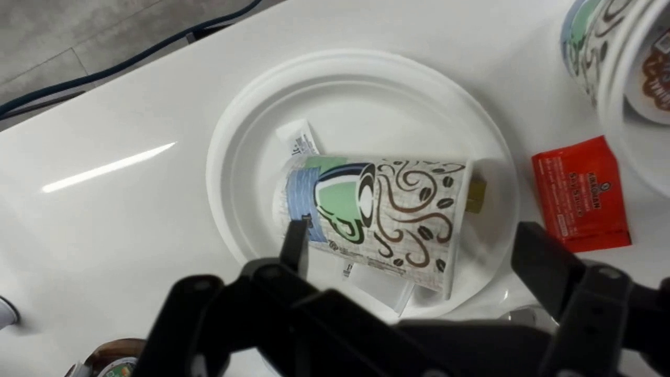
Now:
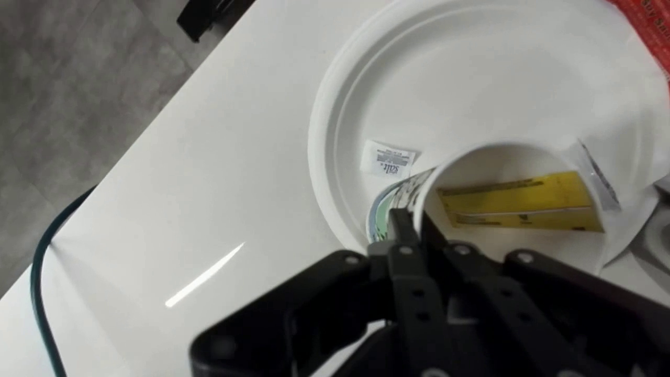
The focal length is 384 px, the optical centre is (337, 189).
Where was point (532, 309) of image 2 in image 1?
on the gripper
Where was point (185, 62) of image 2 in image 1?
out of view
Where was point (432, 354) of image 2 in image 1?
on the gripper
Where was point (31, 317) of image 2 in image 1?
out of view
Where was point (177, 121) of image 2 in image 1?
[122, 100]
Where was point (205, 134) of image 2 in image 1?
[150, 124]
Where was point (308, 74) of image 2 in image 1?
[268, 114]
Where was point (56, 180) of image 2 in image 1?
out of view
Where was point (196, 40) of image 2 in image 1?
out of view
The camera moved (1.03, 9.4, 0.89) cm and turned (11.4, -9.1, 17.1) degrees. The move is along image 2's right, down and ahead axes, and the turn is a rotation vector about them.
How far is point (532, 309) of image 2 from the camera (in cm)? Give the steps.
In image 1: it moves with the camera, so can't triangulate
Estimated depth: about 9.2 cm
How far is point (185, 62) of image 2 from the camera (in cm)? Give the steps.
In image 1: out of view, so can't triangulate
Estimated depth: about 122.9 cm
